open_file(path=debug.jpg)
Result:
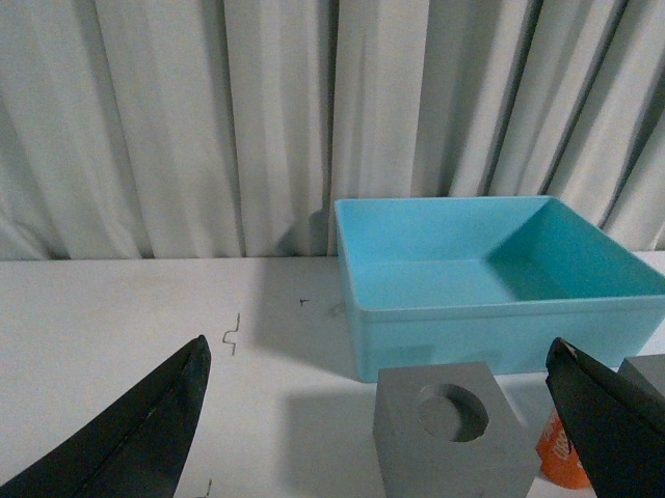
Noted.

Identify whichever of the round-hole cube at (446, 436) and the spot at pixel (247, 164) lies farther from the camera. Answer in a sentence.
Of the round-hole cube at (446, 436) and the spot at pixel (247, 164), the one sitting further away is the spot at pixel (247, 164).
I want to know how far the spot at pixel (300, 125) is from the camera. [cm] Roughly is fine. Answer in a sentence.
The distance between the camera and the spot at pixel (300, 125) comes out to 52 cm.
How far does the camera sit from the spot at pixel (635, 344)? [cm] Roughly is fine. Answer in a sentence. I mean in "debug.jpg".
The distance between the lens and the spot at pixel (635, 344) is 42 cm.
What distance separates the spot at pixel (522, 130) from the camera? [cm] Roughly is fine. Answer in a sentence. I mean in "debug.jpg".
The spot at pixel (522, 130) has a depth from the camera of 54 cm.
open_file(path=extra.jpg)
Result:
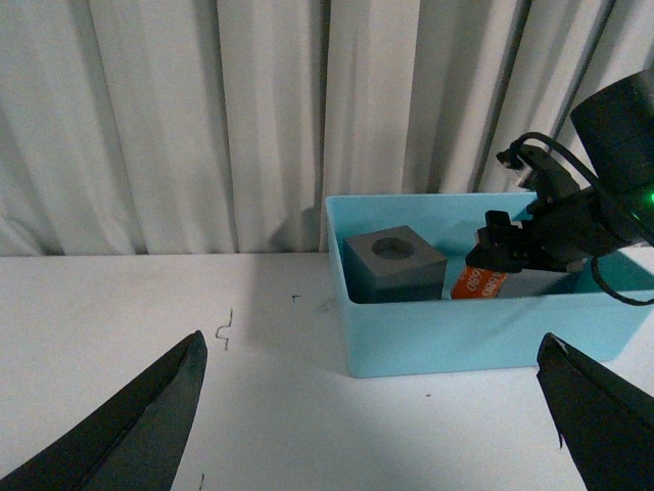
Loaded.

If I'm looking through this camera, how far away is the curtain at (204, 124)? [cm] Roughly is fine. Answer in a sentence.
The estimated depth of the curtain at (204, 124) from the camera is 51 cm.
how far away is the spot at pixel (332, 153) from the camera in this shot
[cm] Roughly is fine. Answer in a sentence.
The spot at pixel (332, 153) appears at a camera distance of 53 cm.
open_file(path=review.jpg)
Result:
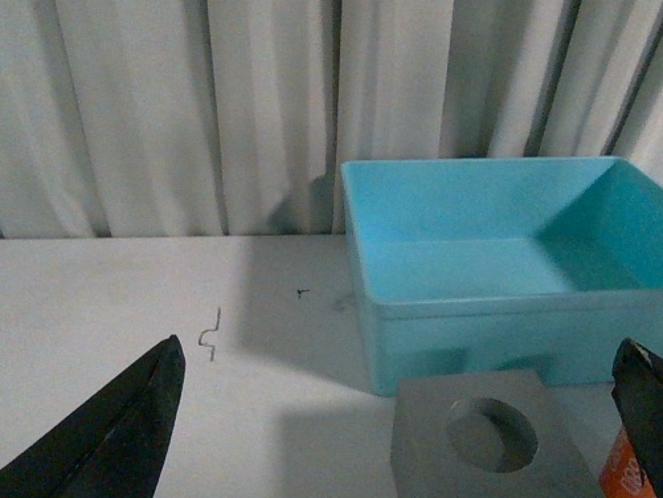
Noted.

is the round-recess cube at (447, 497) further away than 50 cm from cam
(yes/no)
No
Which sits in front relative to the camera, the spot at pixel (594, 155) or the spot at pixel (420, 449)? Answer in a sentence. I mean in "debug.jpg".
Weighing the spot at pixel (594, 155) against the spot at pixel (420, 449) for camera distance, the nearer is the spot at pixel (420, 449).
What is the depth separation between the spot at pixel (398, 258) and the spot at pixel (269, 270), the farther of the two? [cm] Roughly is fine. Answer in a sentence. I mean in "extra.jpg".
Subtracting the depth of the spot at pixel (398, 258) from that of the spot at pixel (269, 270) gives 12 cm.
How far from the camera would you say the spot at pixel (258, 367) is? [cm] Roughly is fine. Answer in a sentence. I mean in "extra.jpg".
By my estimate, the spot at pixel (258, 367) is 43 cm from the camera.
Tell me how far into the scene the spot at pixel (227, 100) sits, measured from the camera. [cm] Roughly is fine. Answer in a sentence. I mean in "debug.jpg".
The distance between the camera and the spot at pixel (227, 100) comes out to 50 cm.
